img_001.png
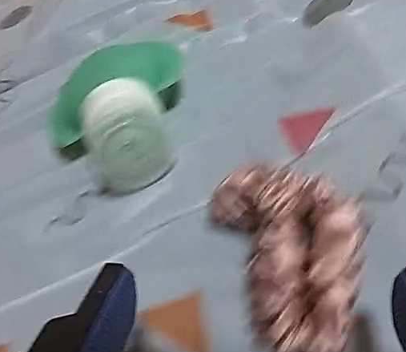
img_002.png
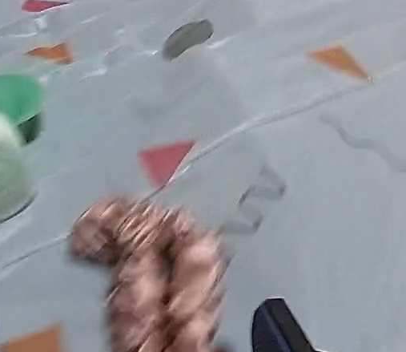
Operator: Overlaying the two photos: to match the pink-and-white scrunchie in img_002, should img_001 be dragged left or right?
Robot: left
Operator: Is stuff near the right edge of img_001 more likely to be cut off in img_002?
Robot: no
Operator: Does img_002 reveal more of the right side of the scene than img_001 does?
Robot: yes
